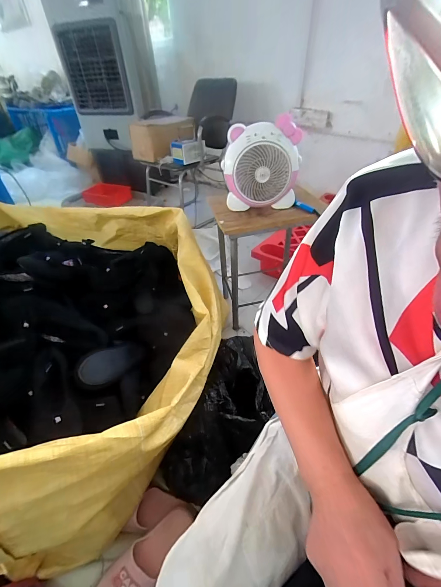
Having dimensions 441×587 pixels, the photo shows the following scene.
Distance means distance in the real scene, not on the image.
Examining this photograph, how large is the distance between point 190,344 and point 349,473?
48.3cm

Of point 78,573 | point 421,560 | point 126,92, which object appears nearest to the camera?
point 421,560

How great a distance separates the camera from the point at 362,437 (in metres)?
0.281

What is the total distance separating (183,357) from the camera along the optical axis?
0.715 m

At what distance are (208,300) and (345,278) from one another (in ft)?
2.119

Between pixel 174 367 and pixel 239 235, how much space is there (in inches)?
19.03

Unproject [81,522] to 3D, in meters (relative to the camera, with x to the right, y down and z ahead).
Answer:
(-0.267, 0.439, 0.545)

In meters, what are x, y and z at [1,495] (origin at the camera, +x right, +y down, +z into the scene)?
(-0.343, 0.317, 0.444)

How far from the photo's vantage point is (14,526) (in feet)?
1.593

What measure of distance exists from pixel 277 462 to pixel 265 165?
2.723ft

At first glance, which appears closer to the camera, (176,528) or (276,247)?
(176,528)

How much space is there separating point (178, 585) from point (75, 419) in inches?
16.93

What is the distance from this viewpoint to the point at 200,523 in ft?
1.250

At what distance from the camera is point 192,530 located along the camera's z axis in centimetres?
37.6

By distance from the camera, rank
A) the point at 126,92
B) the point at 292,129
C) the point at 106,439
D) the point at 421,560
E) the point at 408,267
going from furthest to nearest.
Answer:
1. the point at 126,92
2. the point at 292,129
3. the point at 106,439
4. the point at 421,560
5. the point at 408,267

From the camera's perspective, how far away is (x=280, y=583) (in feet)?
1.136

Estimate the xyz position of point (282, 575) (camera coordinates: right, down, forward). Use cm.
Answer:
(7.6, 34.5, 34.8)

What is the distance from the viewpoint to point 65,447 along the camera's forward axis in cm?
47.3

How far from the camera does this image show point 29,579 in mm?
601

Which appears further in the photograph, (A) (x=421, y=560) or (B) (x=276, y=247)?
(B) (x=276, y=247)

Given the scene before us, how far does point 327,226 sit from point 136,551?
0.779 m

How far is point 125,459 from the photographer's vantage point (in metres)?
0.534

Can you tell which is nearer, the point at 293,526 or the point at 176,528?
the point at 293,526
